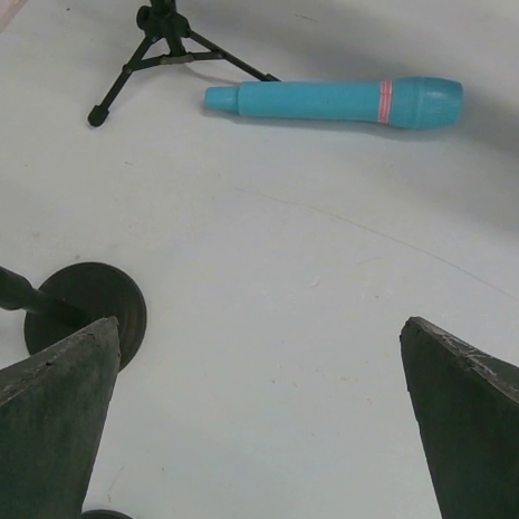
Please report the distance between the lens and the teal microphone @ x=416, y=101.
1. 415mm 2. 296mm
1
Would a move to the left bring the gripper in line with the teal microphone?
1. Yes 2. No
2
